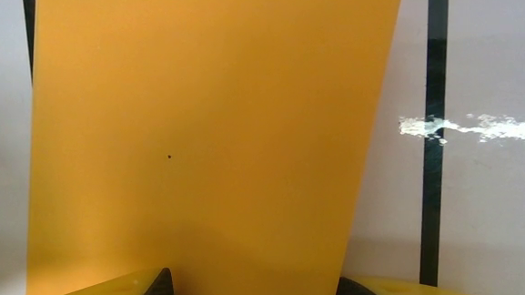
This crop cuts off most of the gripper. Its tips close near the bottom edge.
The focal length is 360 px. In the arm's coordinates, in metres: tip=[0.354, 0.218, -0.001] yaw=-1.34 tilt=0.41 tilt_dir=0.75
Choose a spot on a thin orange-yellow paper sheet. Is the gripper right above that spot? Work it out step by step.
Thin orange-yellow paper sheet: at (204, 118)
Going straight down, the gripper lands at: (259, 285)
Gap right in the picture ≈ -0.010 m
Gap up in the picture ≈ 0.044 m
Picture right, in the arm's axes = (cos(yaw), sin(yaw)) = (cos(-1.34), sin(-1.34)) = (0.229, -0.973)
Picture up, in the arm's axes = (-sin(yaw), cos(yaw)) = (0.973, 0.229)
Move = gap right × picture right + gap up × picture up = -0.010 × (0.229, -0.973) + 0.044 × (0.973, 0.229) = (0.041, 0.020) m
New position = tip + move = (0.354, 0.218) + (0.041, 0.020) = (0.395, 0.238) m
Length of the move = √(0.041² + 0.020²) = 0.046 m
Lined up (within 0.02 m)? 0.046 ≥ 0.02, so no
